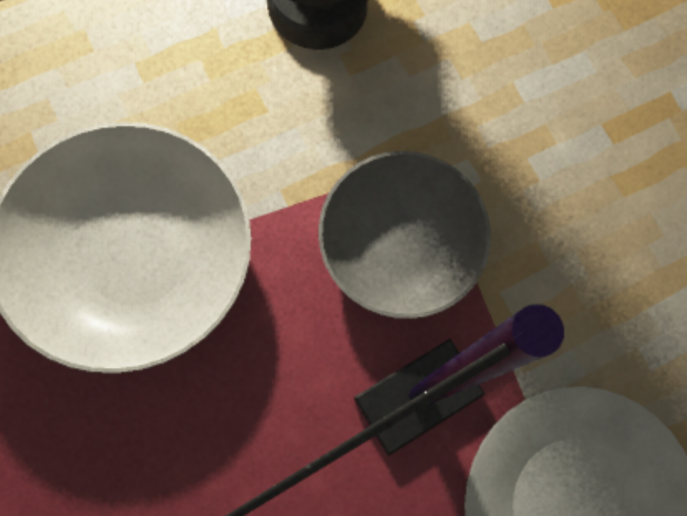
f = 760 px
Measured point to point, the plate @ x=583, y=513 and the bowl @ x=404, y=234 are 261 mm apart.
The bowl @ x=404, y=234 is at a depth of 626 mm.
The camera sees the plate @ x=583, y=513 at a depth of 575 mm.
From the viewpoint of this photo, pixel x=62, y=321 is 592 mm away.
